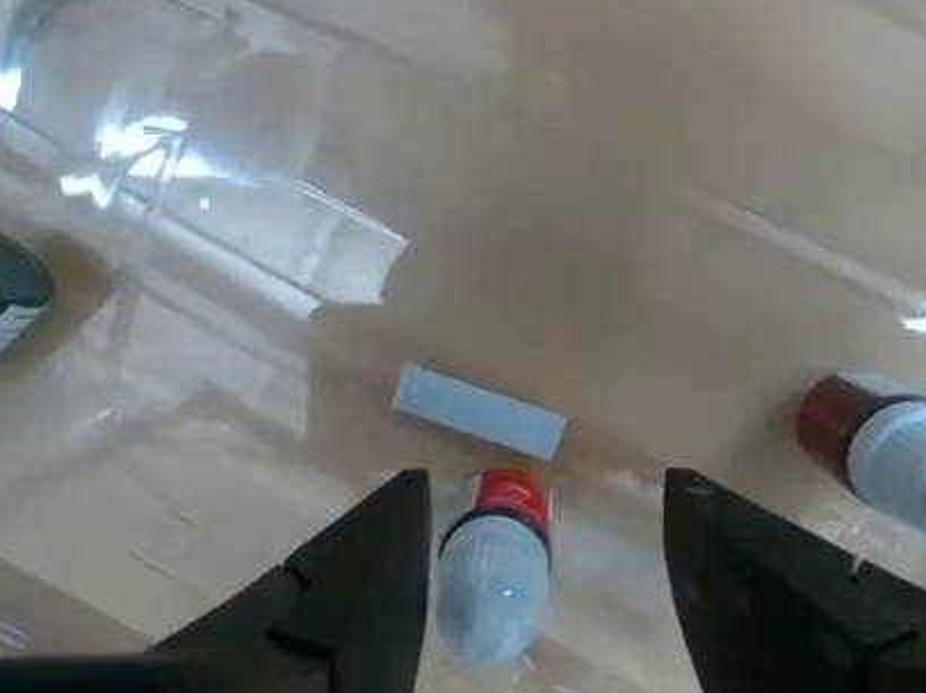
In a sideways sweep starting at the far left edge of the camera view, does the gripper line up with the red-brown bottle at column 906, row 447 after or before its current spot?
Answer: after
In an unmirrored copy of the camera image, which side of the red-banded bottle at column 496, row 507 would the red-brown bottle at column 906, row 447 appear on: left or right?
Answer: right
